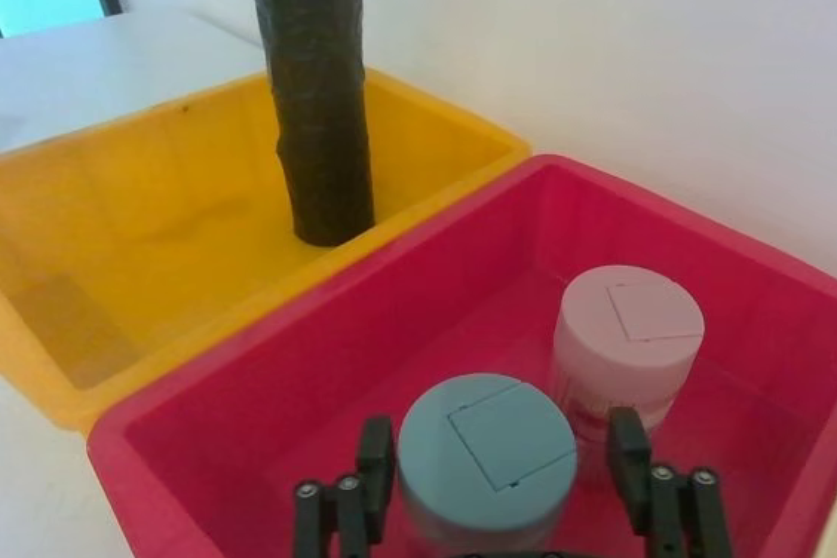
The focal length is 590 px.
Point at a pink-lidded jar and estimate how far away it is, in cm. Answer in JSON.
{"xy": [625, 334], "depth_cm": 19.0}
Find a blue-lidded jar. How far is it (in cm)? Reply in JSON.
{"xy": [487, 456], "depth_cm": 15.3}
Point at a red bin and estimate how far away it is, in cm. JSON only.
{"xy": [800, 391], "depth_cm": 25.1}
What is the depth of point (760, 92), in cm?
27.5
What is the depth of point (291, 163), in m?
0.301
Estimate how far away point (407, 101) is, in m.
0.339
